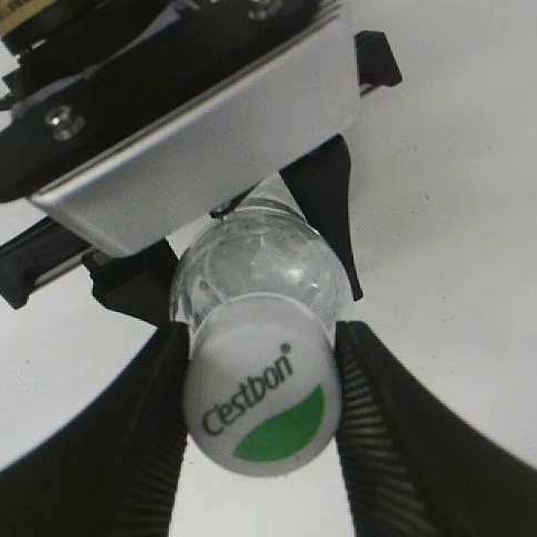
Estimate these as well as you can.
How far apart are the jaw tips and the white cap at (257, 405)? The white cap at (257, 405) is 0.024 m away.
